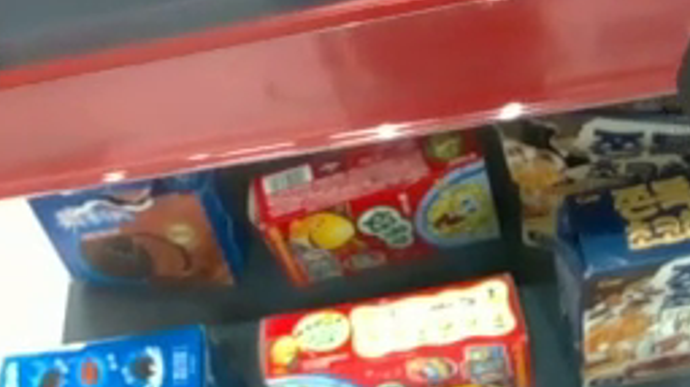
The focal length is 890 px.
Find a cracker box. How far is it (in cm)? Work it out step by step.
Location: (412, 353)
Endpoints: (266, 381), (527, 334)
Span in the image = sqrt((527 - 266)^2 + (381 - 334)^2) = 265 px
Real span: about 14.5 cm
Depth = focal length * real span / span in the image = 890 * 14.5 / 265 = 48.7 cm
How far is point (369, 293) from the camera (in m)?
0.589
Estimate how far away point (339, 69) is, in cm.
22.5
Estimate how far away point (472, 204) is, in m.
0.556
